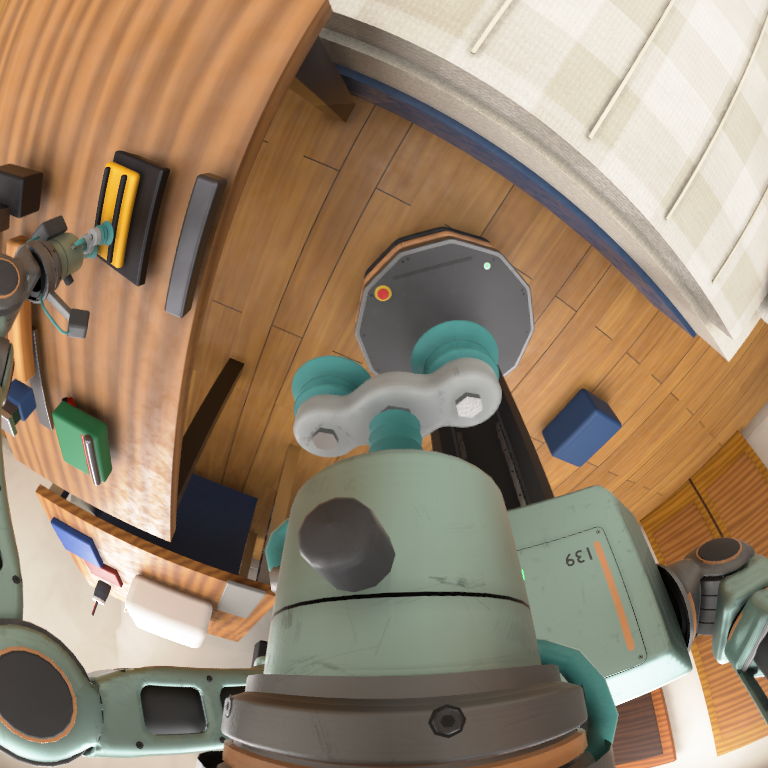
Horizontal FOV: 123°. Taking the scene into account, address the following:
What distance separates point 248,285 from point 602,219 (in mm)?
1156

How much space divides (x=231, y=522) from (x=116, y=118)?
1.86 metres

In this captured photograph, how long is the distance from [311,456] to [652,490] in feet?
8.03

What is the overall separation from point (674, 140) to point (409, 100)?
0.54 m

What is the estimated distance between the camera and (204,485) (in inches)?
69.99

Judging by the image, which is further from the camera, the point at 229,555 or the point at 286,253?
the point at 229,555

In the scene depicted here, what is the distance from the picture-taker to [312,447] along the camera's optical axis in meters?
0.12

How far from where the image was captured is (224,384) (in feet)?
4.21

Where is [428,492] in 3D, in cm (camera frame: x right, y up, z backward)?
(0.8, -1.9, -6.0)

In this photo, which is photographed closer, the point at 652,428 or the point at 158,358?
the point at 158,358

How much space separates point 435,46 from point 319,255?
34.80 inches

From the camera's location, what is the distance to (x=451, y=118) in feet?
2.06

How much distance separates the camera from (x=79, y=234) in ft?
1.15

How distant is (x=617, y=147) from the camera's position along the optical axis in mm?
404

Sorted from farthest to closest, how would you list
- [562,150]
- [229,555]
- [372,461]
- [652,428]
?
[652,428]
[229,555]
[562,150]
[372,461]

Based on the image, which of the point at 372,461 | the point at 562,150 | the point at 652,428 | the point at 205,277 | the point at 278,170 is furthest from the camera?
the point at 652,428

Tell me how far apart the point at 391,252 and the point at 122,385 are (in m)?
0.79

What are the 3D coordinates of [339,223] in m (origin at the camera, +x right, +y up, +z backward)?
(-0.148, 0.535, -1.107)

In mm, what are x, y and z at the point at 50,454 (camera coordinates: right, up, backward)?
(-874, -185, -636)

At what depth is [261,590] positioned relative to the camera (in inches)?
40.64

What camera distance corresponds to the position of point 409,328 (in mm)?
1060

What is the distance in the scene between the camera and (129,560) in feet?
3.34
